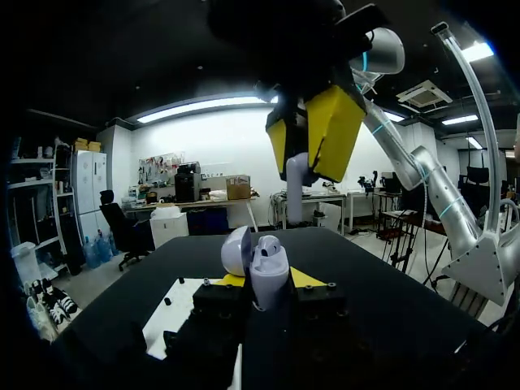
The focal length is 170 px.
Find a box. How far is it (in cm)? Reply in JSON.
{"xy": [237, 184], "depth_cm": 241.4}
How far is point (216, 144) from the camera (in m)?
2.97
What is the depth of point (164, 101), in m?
2.38
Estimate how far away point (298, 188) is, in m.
0.07
